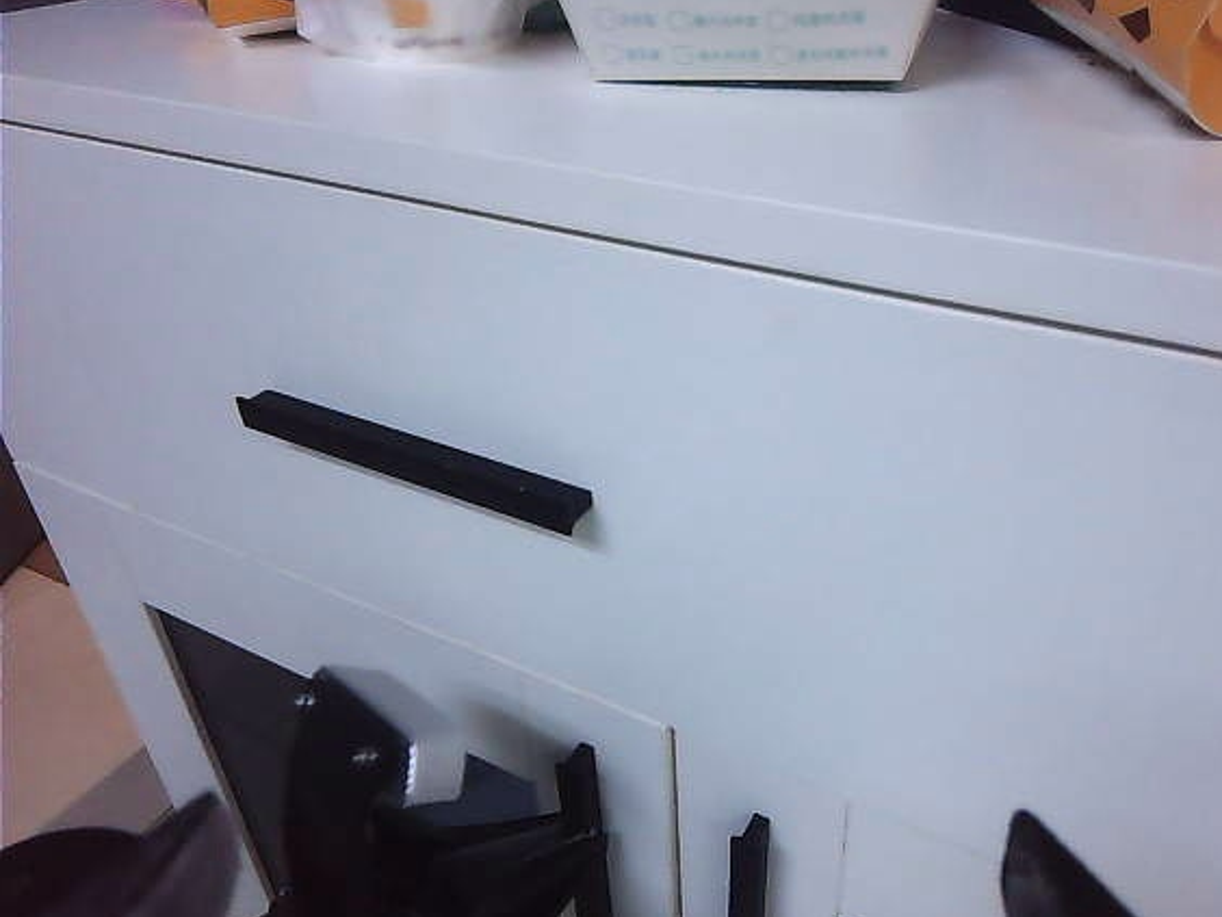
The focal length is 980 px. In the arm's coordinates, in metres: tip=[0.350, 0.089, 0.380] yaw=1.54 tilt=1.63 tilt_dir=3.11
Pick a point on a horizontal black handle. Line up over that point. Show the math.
Horizontal black handle: at (551, 504)
Where the gripper would land: (615, 844)
Offset right in the picture ≈ -0.048 m
Offset up in the picture ≈ 0.203 m
Picture right, in the arm's axes = (cos(yaw), sin(yaw)) = (cos(1.54), sin(1.54)) = (0.031, 1.000)
Picture up, in the arm's axes = (-sin(yaw), cos(yaw)) = (-1.000, 0.031)
Move = offset right × picture right + offset up × picture up = -0.048 × (0.031, 1.000) + 0.203 × (-1.000, 0.031) = (-0.204, -0.042) m
Target = tip + move = (0.350, 0.089) + (-0.204, -0.042) = (0.146, 0.047) m
Distance to move = √((-0.204)² + (-0.042)²) = 0.208 m
Lined up before the move (within 0.02 m)? 0.208 ≥ 0.02, so no
